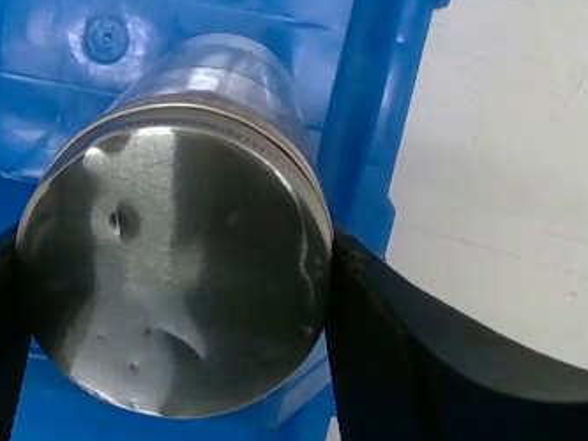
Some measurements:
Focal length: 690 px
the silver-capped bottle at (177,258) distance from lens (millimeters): 123
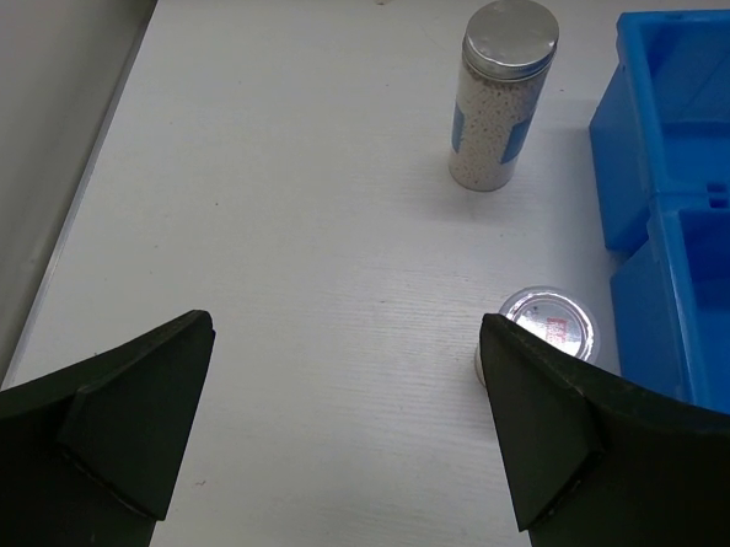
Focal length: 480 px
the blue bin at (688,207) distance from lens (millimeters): 287
